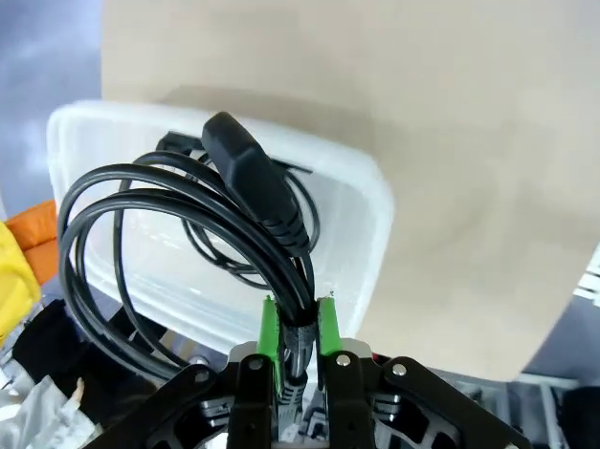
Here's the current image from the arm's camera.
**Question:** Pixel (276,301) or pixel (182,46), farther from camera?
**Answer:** pixel (182,46)

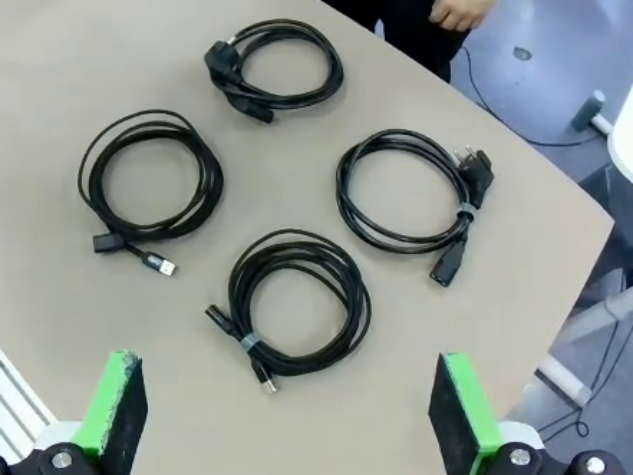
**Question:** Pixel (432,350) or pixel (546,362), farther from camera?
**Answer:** pixel (546,362)

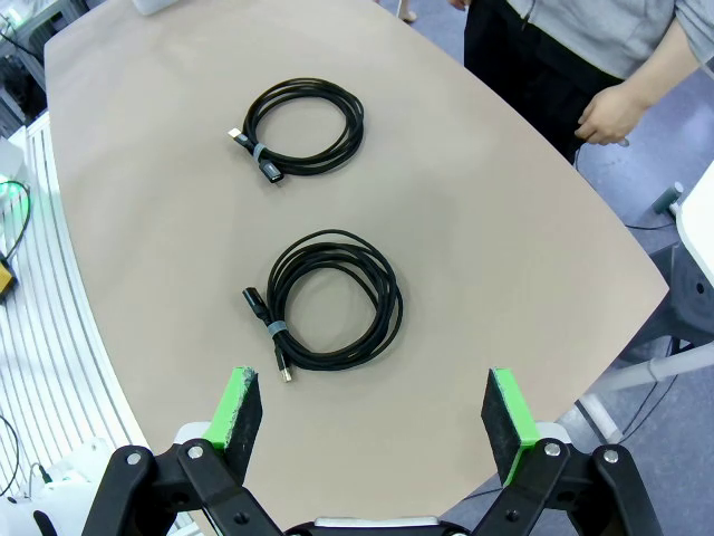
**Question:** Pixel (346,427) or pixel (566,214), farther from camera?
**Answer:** pixel (566,214)

